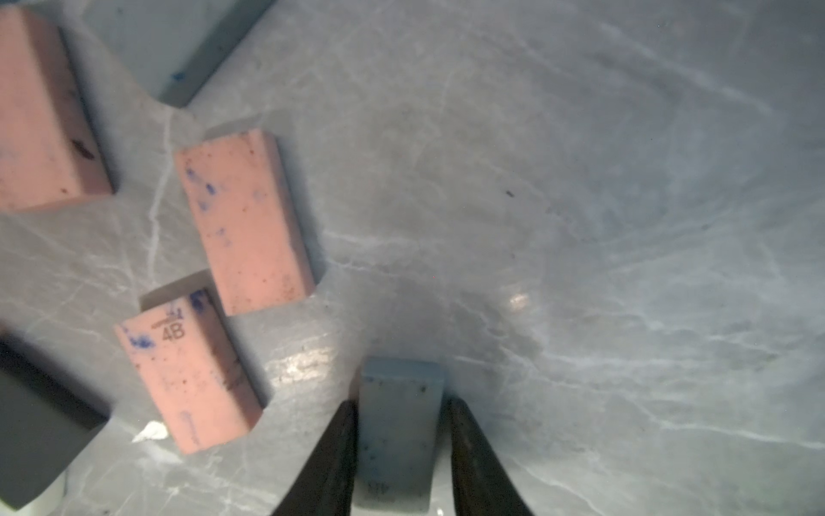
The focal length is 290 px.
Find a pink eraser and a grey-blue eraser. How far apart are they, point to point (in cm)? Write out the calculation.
Pink eraser: pixel (230, 173), depth ≈ 7.5 cm
Grey-blue eraser: pixel (402, 385), depth ≈ 8.6 cm
Difference across the image ≈ 7.2 cm
Depth difference = 8.6 − 7.5 = 1.1 cm
Straight-line distance = √(difference across the image² + depth difference²) = √(7.2² + 1.1²) = 7.3 cm
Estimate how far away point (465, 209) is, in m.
0.086
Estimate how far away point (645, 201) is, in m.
0.085
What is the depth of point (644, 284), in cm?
8.9
